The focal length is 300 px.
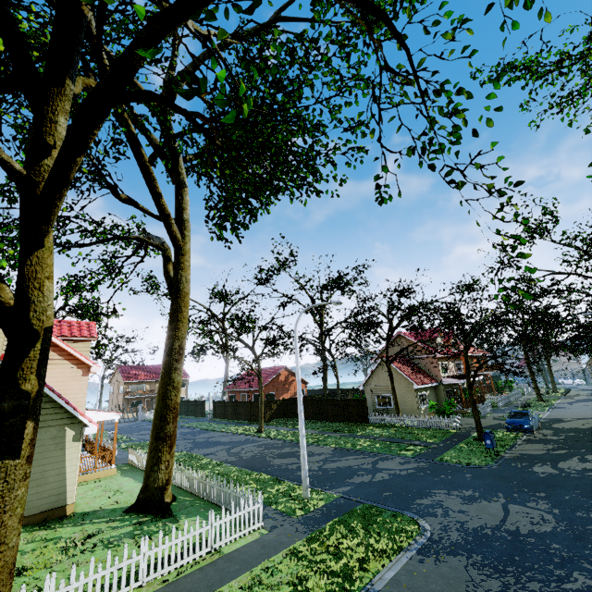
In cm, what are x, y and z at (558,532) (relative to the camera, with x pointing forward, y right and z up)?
(915, 810, -730)

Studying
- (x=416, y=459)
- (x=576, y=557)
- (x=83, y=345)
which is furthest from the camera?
(x=83, y=345)

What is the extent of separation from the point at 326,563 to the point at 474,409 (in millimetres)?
16873

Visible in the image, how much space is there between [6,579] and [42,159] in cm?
712

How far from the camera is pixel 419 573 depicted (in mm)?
7762

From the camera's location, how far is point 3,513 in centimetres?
440

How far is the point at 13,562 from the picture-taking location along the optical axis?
14.6 feet

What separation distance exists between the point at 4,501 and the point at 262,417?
90.4ft

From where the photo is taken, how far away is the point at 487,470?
48.9 ft

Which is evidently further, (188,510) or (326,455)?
(326,455)

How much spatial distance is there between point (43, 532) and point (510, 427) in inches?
1100

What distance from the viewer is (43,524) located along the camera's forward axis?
38.6 feet

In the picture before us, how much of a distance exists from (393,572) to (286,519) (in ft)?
14.7

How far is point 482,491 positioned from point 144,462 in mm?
18686

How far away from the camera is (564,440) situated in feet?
63.4

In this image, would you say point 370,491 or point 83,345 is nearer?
point 370,491

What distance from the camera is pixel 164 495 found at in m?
12.4

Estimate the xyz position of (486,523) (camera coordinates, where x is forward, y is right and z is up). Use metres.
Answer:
(9.97, 6.40, -7.65)

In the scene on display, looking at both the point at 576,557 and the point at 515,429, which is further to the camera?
the point at 515,429

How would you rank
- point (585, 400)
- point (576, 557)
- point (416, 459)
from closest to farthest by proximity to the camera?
point (576, 557), point (416, 459), point (585, 400)

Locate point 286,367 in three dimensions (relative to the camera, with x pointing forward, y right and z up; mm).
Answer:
(50531, -1658, -12238)

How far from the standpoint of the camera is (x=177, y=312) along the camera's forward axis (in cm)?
1420

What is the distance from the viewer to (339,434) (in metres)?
25.9
